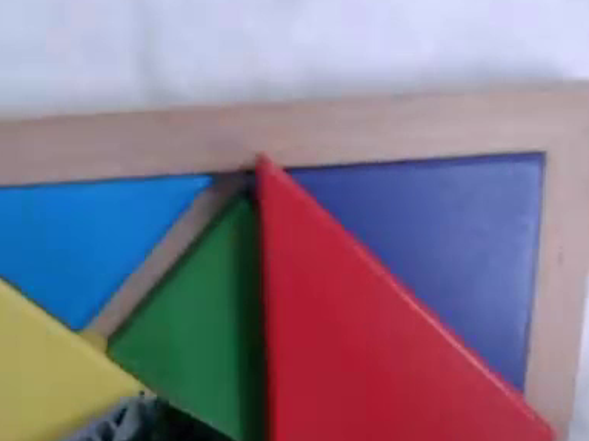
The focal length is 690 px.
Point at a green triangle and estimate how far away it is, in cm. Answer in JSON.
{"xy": [202, 321], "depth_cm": 12.6}
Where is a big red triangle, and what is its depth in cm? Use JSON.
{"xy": [363, 375], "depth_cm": 12.6}
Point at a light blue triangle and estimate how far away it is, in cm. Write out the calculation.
Location: (63, 237)
Endpoints: (58, 182), (67, 325)
Apparent size = √((67 − 58)² + (325 − 182)²) = 143 px
True size ≈ 2.6 cm
Distance = focal length × true size / apparent size = 690 × 2.6 / 143 = 12.5 cm
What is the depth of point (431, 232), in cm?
12.1
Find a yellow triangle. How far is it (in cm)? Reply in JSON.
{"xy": [2, 361], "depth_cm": 13.0}
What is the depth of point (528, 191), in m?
0.120
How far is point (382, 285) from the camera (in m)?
0.121
